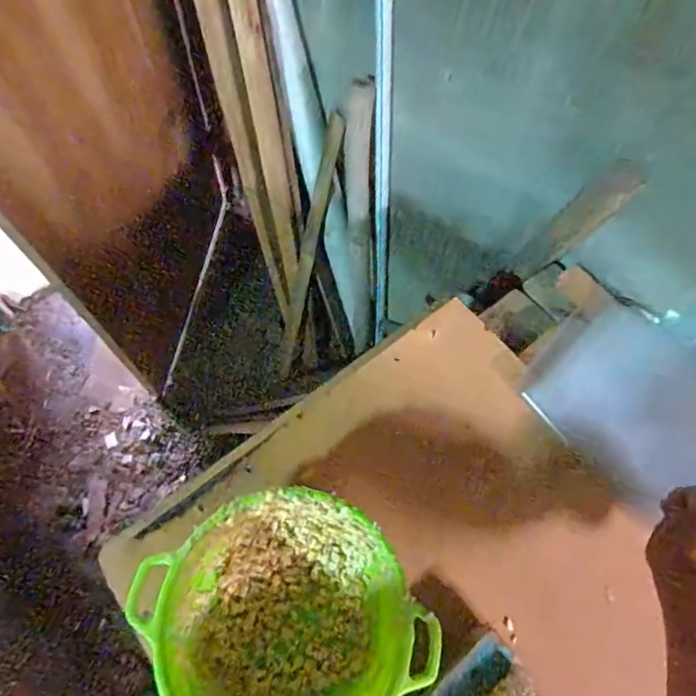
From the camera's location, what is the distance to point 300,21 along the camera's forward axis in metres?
0.959

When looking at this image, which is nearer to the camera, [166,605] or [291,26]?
[166,605]

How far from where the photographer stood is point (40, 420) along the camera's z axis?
1531 mm

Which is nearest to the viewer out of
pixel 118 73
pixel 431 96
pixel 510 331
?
pixel 510 331

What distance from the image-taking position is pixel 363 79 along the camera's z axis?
0.883m

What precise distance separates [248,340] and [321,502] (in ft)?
4.157

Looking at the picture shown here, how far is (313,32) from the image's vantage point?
95.7 centimetres

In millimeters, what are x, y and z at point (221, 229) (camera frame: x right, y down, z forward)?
(-485, -454, 1906)

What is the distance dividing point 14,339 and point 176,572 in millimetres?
1623

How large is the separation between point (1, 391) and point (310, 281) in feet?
3.538

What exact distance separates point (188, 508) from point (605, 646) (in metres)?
0.508

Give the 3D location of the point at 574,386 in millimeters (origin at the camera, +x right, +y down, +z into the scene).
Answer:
(296, 50, 652)

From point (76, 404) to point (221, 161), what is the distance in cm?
96.2

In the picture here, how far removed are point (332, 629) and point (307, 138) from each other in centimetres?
95.1

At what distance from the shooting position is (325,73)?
0.998 m

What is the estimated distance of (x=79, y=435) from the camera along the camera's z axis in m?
1.525

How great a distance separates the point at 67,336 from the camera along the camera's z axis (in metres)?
1.798

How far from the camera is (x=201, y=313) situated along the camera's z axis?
1703 mm

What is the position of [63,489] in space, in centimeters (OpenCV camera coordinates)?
(-82.2, 41.0, 142.7)

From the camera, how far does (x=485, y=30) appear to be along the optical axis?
67.7 cm

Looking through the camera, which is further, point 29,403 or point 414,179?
point 29,403

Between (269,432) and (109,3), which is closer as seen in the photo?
(269,432)

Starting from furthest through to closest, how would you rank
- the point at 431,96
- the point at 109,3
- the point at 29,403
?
the point at 29,403 > the point at 109,3 > the point at 431,96
